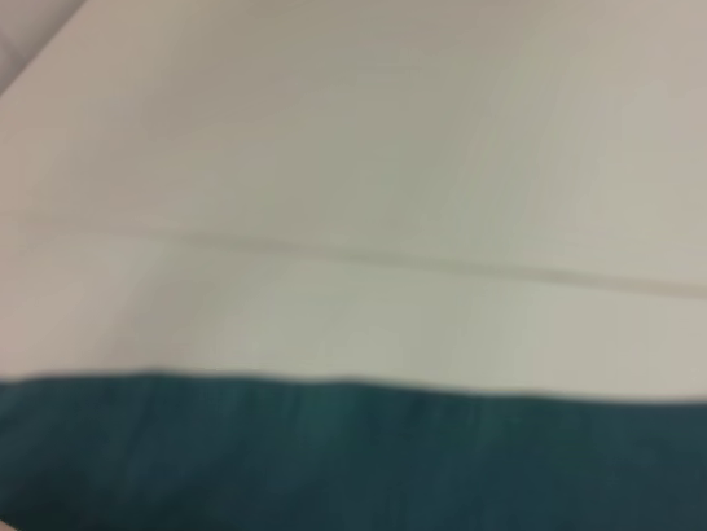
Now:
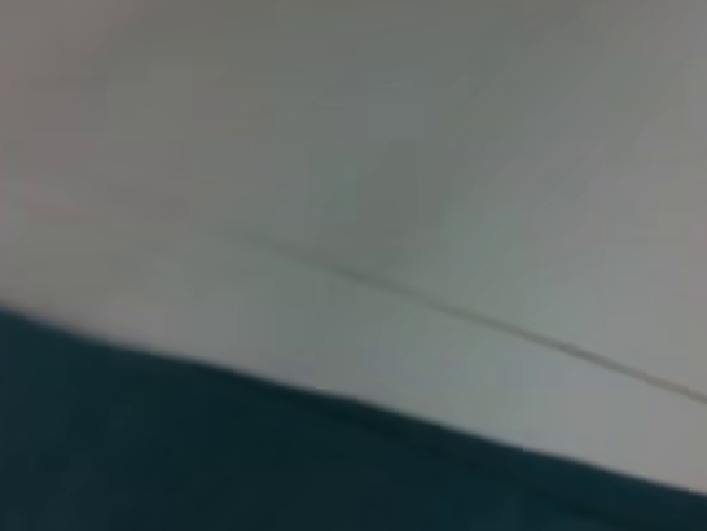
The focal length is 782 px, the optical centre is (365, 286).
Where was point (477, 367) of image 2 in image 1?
[465, 317]
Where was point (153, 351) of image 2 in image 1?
[209, 367]
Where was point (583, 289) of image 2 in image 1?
[547, 230]
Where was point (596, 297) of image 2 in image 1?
[558, 234]
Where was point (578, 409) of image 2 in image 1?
[551, 331]
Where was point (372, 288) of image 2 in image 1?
[373, 274]
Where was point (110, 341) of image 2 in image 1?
[176, 367]
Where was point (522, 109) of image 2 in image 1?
[481, 89]
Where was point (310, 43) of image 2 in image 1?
[297, 80]
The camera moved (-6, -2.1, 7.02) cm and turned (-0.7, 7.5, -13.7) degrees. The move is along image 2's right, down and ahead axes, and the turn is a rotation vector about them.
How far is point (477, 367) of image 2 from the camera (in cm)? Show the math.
Match in image 1: (465, 317)
Lens distortion: small
Without the rotation = (465, 317) rotated by (0.7, -7.5, 13.7) degrees = (354, 318)
Parallax in x = 354 − 477 = -123 px
Pixels from centre = 354 − 365 = -11 px
Depth = (focal length × move right − pixels from centre × move ahead) / parallax = (782 × (-6) − (-11) × 7.02) / (-123) = (-4692 − (-77.22)) / (-123) = -4614.78 / (-123) = 37.5 cm
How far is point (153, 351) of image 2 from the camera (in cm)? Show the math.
Match in image 1: (209, 367)
Lens distortion: small
Without the rotation = (209, 367) rotated by (0.7, -7.5, 13.7) degrees = (86, 307)
Parallax in x = 86 − 153 = -67 px
Pixels from centre = 86 − 365 = -279 px
Depth = (focal length × move right − pixels from centre × move ahead) / parallax = (782 × (-6) − (-279) × 7.02) / (-67) = (-4692 − (-1958.58)) / (-67) = -2733.42 / (-67) = 40.8 cm
